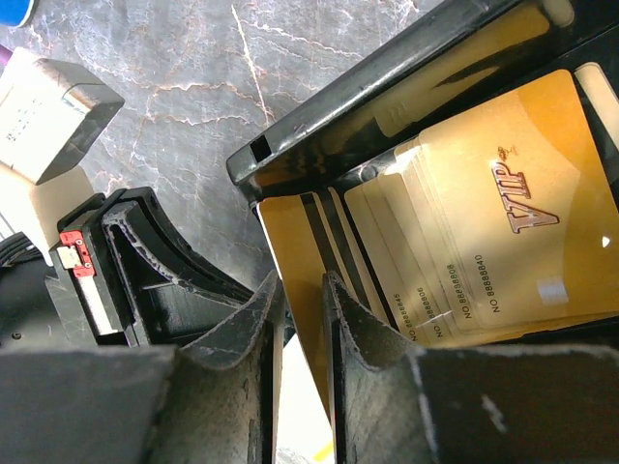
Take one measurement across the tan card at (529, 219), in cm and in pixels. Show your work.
True size ≈ 8.1 cm
Edges: (490, 102), (563, 317)
Size in the image = √((563 − 490)² + (317 − 102)²) = 227 px
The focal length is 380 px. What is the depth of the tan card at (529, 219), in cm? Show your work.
Distance = focal length × true size / size in the image = 380 × 8.1 / 227 = 13.6 cm
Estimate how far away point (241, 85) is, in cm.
21.6
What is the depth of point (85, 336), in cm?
15.9
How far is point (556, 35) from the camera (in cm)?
11.0
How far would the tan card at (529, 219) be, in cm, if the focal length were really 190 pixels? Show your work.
Distance = focal length × true size / size in the image = 190 × 8.1 / 227 = 6.8 cm
